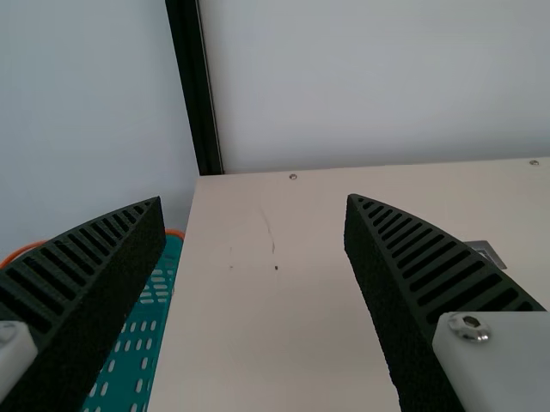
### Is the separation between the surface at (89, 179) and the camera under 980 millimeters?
yes

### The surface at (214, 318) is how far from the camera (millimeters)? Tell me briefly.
Approximately 380 millimeters.

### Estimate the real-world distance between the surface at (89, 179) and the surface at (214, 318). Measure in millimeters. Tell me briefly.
Around 440 millimeters.

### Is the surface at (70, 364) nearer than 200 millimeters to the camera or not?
yes

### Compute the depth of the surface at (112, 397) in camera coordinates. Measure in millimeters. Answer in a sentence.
It's 523 millimeters away.

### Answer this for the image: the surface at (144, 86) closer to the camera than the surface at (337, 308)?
no

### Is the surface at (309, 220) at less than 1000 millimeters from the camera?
yes

